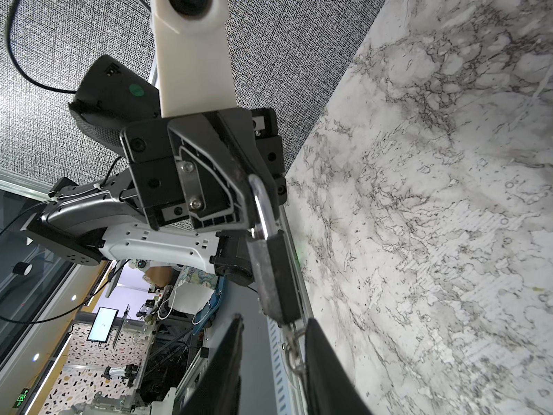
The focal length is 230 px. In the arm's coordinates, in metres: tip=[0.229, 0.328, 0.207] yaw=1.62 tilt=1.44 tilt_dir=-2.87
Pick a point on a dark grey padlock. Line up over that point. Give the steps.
Dark grey padlock: at (277, 277)
Spot straight below the gripper: (512, 389)
Gap right in the picture ≈ 0.026 m (as if seen from straight overhead; perspective puts the point's pixel left of the landing spot)
Gap up in the picture ≈ 0.006 m
Picture right, in the arm's axes = (cos(yaw), sin(yaw)) = (cos(1.62), sin(1.62)) = (-0.049, 0.999)
Picture up, in the arm's axes = (-sin(yaw), cos(yaw)) = (-0.999, -0.049)
Move = gap right * picture right + gap up * picture up = 0.026 * (-0.049, 0.999) + 0.006 * (-0.999, -0.049) = (-0.007, 0.026) m
Target = tip + move = (0.229, 0.328) + (-0.007, 0.026) = (0.222, 0.354) m
Length of the move = sqrt((-0.007)^2 + 0.026^2) = 0.027 m
Lined up before the move (within 0.02 m)? 0.027 >= 0.02, so no
